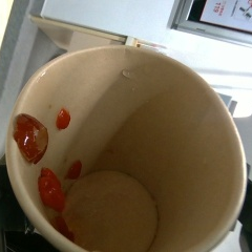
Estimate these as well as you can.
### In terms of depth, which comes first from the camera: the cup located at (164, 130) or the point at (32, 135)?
the point at (32, 135)

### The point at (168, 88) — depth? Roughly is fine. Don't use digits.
eleven centimetres

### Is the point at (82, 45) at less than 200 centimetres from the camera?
yes

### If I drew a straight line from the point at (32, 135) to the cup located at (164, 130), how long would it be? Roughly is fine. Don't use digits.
seven centimetres

